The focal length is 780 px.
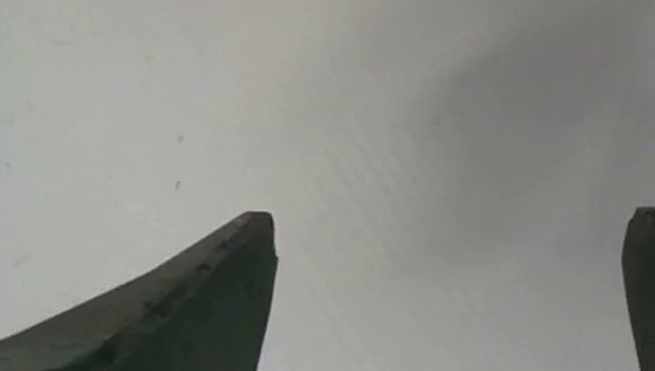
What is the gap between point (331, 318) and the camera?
0.852 feet

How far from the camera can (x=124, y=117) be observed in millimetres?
278

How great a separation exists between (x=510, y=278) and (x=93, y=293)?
0.16 metres

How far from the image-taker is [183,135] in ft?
0.88

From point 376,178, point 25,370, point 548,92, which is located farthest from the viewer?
point 376,178

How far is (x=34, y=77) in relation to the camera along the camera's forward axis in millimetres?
292

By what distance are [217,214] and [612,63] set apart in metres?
0.14

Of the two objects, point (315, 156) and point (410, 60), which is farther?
point (315, 156)

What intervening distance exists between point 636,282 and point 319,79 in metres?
0.13

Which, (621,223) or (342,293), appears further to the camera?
(342,293)

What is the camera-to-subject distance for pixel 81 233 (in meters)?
0.30

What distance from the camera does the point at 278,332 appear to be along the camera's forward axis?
0.892 ft

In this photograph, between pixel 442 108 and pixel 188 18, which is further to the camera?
pixel 188 18

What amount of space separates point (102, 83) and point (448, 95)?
0.13 meters

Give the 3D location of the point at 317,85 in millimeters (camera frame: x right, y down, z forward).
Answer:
(-3, -31, 238)

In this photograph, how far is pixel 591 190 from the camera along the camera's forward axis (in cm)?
20.7

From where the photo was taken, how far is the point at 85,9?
27.3 centimetres

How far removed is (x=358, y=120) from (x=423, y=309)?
0.06m

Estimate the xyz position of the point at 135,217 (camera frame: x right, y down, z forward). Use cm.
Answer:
(-6.7, 1.0, 28.8)

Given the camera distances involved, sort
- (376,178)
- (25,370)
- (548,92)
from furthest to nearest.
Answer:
(376,178)
(548,92)
(25,370)

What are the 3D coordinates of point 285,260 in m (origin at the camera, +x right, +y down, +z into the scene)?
(-0.014, 0.024, 0.262)

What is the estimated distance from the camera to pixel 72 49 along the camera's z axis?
0.28 meters

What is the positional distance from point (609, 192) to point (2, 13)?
21.9 cm
